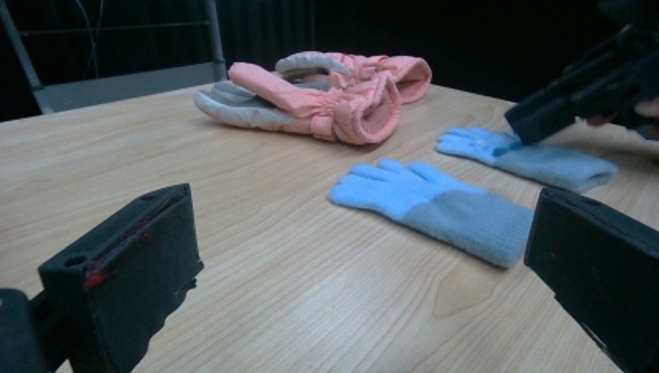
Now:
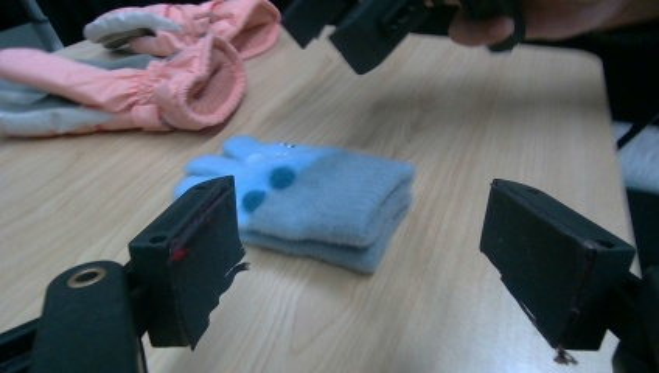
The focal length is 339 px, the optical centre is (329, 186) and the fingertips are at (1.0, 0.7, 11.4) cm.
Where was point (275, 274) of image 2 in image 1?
[424, 255]
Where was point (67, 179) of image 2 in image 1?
[254, 157]
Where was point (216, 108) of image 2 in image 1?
[376, 131]
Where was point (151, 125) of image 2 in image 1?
[323, 132]
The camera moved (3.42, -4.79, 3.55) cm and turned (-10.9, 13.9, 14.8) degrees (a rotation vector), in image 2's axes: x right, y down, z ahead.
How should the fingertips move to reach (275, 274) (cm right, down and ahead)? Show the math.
Same point in image 1: (424, 255)
Lens distortion: small
Without the rotation = (424, 255) rotated by (10.9, -13.9, -14.8) degrees = (345, 174)
Disparity in y = 174 - 274 = -100 px
Pixels from centre = 174 - 186 = -12 px
Depth = (focal length * move down - pixels from centre * move ahead) / disparity = (339 * (-4.79) - (-12) * 3.55) / (-100) = (-1623.81 - (-42.6)) / (-100) = -1581.21 / (-100) = 15.8 cm
Right of the camera = (x - centre x) * depth / focal length = (275 - 329) * 15.8 / 339 = -2.5 cm
Down from the camera = (y - centre y) * depth / focal length = (274 - 186) * 15.8 / 339 = 4.1 cm
From the fingertips = (right, down, depth) - fingertips = (-2.5, 4.1, 15.8) - (1.0, 0.7, 11.4) = (-3.5, 3.4, 4.4) cm
If I closed now, would that point be between the fingertips? no
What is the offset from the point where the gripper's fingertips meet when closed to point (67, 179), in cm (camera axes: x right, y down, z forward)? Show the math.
Same point in image 1: (254, 157)
Lens distortion: small
Without the rotation = (254, 157) rotated by (10.9, -13.9, -14.8) degrees = (143, 119)
Disparity in x = 143 - 67 = 76 px
Pixels from centre = 143 - 329 = -186 px
Depth = (focal length * move right - pixels from centre * move ahead) / disparity = (339 * 3.42 - (-186) * 3.55) / 76 = (1159.38 - (-660.3)) / 76 = 1819.68 / 76 = 23.9 cm
Right of the camera ~ -18.7 cm
Down from the camera ~ -0.5 cm
From the fingertips = (right, down, depth) - fingertips = (-18.7, -0.5, 23.9) - (1.0, 0.7, 11.4) = (-19.7, -1.2, 12.5) cm
If I closed now, would that point be between the fingertips? no
